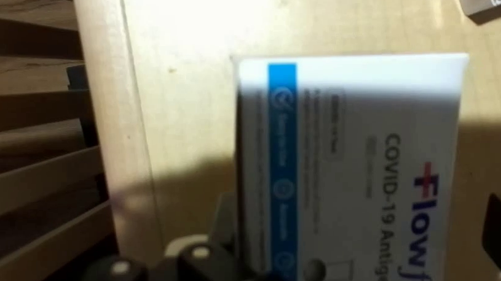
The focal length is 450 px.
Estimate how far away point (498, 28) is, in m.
0.196
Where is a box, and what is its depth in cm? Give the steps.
Location: (348, 118)
Edge pixels: (239, 185), (451, 181)
Size in the image = √((451 - 239)² + (185 - 181)²) = 212 px
Physical size ≈ 5.5 cm
Depth = focal length · physical size / size in the image = 450 · 5.5 / 212 = 11.7 cm
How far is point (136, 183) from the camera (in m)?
0.207
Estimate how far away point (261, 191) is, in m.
0.113
